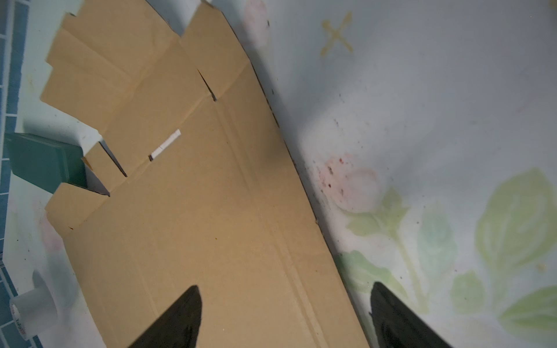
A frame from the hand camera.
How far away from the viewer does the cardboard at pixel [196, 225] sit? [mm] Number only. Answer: 208
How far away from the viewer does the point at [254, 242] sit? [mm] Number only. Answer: 179
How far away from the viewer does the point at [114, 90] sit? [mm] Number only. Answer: 199
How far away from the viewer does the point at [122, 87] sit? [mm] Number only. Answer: 199
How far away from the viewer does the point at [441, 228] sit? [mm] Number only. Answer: 119
